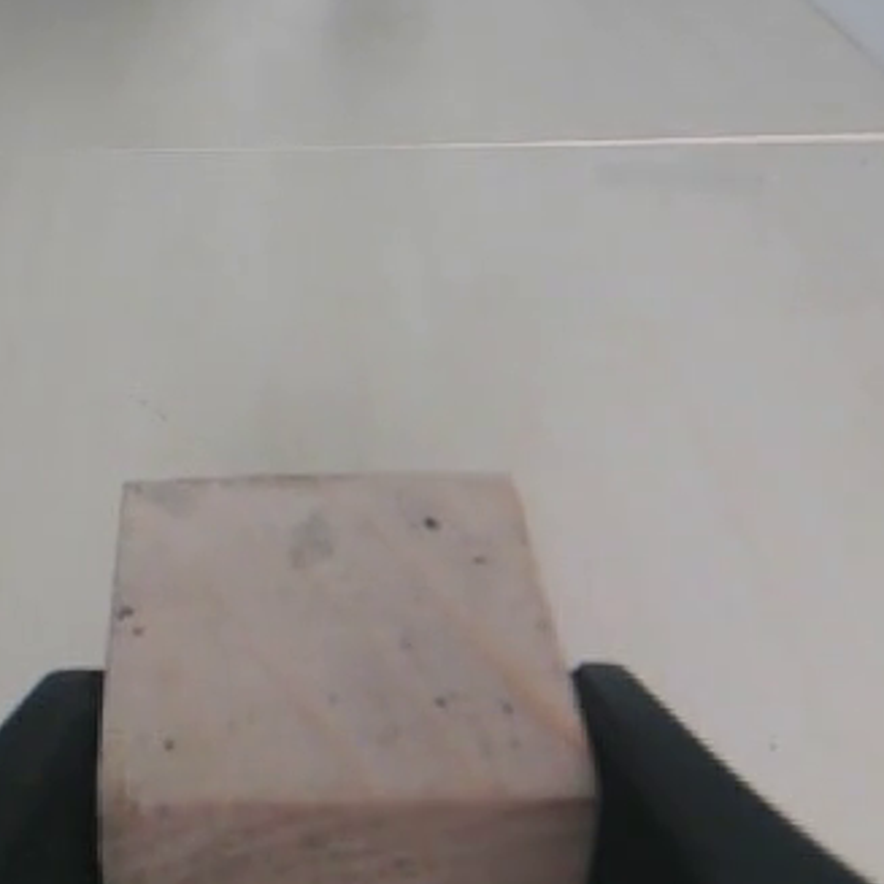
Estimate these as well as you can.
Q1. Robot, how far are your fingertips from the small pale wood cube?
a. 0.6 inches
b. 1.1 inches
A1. b. 1.1 inches

